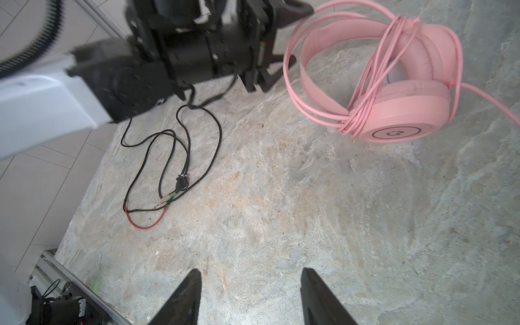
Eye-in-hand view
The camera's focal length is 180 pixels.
Hey, is the pink headphones within 9.6 cm of your fingertips right now? True or false?
False
